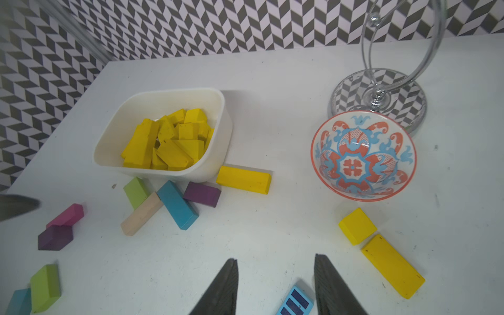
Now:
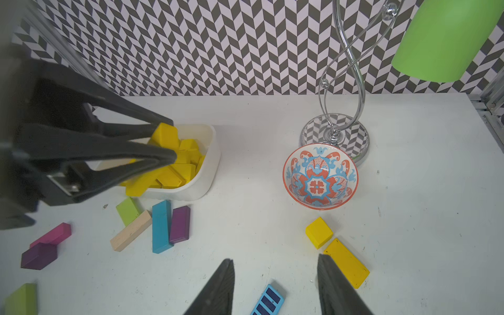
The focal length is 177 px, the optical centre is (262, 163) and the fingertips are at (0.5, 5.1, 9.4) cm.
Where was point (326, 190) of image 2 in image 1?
[364, 172]
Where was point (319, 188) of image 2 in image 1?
[356, 169]
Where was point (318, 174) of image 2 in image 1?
[353, 150]
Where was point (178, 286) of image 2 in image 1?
[193, 277]
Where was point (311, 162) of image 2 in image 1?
[345, 136]
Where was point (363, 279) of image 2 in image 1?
[416, 288]
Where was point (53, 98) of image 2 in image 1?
out of view
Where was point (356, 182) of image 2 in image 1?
[414, 165]
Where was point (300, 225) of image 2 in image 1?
[332, 216]
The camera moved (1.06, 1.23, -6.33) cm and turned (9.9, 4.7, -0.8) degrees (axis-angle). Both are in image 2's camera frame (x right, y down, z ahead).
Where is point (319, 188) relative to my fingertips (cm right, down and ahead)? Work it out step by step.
Same point in image 1: (356, 169)
Lens distortion: small
Corrected for the turn = (356, 169) rotated by (-9.9, -4.7, 0.8) degrees = (340, 200)
Disparity in x = 340 − 319 = 21 px
Pixels from centre = 340 − 262 = 78 px
Depth = (focal length × move right − pixels from centre × move ahead) ÷ disparity = (177 × 1.06 − 78 × (-6.33)) ÷ 21 = (187.62 − (-493.74)) ÷ 21 = 681.36 ÷ 21 = 32.4 cm
Right of the camera ≈ 10.5 cm
Down from the camera ≈ 4.3 cm
From the fingertips = (right, down, depth) − fingertips = (10.5, 4.3, 32.4) − (0.5, 5.1, 9.4) = (10.0, -0.8, 23.0) cm
Between the fingers? no
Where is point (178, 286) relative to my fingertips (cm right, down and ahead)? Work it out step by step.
Same point in image 1: (193, 277)
Lens distortion: small
Corrected for the turn = (193, 277) rotated by (-9.9, -4.7, 0.8) degrees = (162, 331)
Disparity in y = 331 − 286 = 45 px
Pixels from centre = 331 − 163 = 168 px
Depth = (focal length × move down − pixels from centre × move ahead) ÷ disparity = (177 × 1.23 − 168 × (-6.33)) ÷ 45 = (217.71 − (-1063.44)) ÷ 45 = 1281.15 ÷ 45 = 28.5 cm
Right of the camera ≈ -13.7 cm
Down from the camera ≈ 18.7 cm
From the fingertips = (right, down, depth) − fingertips = (-13.7, 18.7, 28.5) − (0.5, 5.1, 9.4) = (-14.2, 13.6, 19.1) cm
Between the fingers? no
